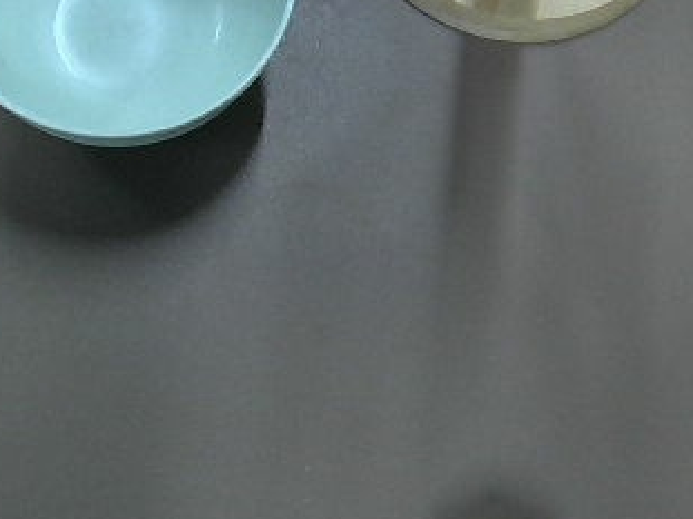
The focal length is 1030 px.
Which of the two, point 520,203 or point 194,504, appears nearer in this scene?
point 194,504

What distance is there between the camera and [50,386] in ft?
1.263

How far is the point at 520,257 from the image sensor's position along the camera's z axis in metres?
0.427

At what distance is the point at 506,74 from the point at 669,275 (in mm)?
105

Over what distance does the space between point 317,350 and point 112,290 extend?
3.31 inches

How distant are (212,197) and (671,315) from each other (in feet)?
0.623

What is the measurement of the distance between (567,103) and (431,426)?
148 mm

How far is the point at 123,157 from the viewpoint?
410 millimetres

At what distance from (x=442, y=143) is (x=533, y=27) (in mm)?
62

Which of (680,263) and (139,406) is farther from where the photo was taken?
(680,263)

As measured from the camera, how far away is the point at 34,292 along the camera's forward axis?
392mm

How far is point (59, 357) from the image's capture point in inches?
15.27

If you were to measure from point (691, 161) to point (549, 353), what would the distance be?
0.338ft

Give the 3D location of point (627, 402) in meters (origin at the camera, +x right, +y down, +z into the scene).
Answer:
(0.109, 0.056, 0.420)

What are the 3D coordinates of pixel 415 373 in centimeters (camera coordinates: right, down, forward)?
(2.7, 4.5, 41.0)

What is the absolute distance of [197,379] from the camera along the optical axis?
0.395 m

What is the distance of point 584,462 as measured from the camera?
412 mm

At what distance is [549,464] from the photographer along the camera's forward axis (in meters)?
0.410

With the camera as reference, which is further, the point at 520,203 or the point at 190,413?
the point at 520,203

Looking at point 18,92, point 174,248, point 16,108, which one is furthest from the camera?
point 174,248

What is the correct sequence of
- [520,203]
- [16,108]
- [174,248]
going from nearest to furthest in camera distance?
1. [16,108]
2. [174,248]
3. [520,203]

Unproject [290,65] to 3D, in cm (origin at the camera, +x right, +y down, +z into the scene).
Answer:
(-2.3, -8.0, 43.1)

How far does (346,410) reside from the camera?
402mm
